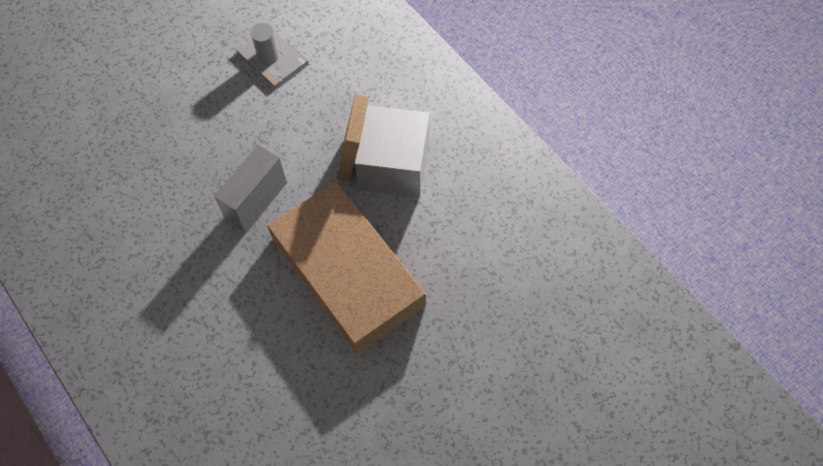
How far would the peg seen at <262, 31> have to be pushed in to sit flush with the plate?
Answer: 43 mm
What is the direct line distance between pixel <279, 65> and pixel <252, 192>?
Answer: 193 mm
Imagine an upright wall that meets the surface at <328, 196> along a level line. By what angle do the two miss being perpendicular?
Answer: 0 deg
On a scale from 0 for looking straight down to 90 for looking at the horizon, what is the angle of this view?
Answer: 25 deg
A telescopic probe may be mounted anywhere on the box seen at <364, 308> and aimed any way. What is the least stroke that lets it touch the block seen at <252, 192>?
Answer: 28 mm
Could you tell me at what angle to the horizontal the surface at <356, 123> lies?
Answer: 12 deg
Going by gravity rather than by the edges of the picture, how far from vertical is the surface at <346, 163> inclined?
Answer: 0 deg
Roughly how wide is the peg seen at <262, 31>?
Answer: 26 mm
